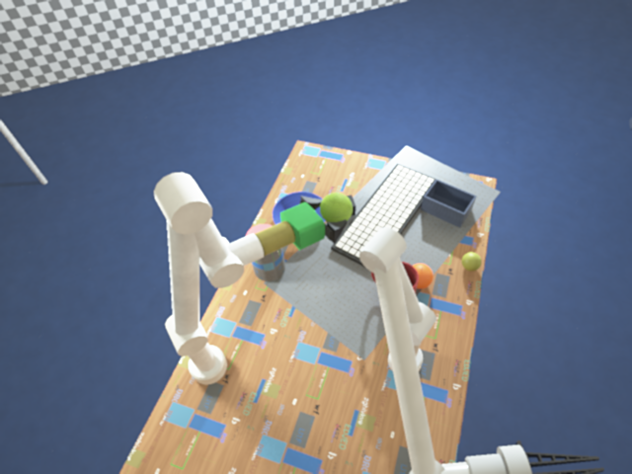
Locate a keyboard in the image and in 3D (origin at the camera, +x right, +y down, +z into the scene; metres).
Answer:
(384, 210), at (0.184, -0.070, 1.195)

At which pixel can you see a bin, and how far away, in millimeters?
(448, 198), 1222 millimeters

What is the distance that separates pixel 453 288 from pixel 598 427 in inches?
37.45

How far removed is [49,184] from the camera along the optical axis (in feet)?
7.803

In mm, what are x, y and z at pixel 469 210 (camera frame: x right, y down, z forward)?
(404, -69, 1172)

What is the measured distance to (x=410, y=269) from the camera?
38.98 inches

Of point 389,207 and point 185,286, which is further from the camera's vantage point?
point 389,207

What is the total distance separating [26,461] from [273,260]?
128.0cm

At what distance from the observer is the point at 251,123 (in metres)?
2.593

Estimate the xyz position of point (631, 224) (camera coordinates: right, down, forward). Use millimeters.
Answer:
(1435, -56, 2027)

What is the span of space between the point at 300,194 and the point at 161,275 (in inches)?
41.01

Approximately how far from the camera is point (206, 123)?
2.614 metres

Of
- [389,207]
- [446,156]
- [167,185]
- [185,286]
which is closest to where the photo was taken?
[167,185]

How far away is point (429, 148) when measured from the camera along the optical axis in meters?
2.393

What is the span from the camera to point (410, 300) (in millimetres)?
758

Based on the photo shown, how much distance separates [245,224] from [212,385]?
1254mm

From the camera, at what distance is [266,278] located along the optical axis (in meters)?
1.085

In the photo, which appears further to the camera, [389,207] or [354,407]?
[389,207]

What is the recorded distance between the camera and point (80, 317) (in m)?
1.885

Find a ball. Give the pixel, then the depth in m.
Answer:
[471, 262], 1.057 m
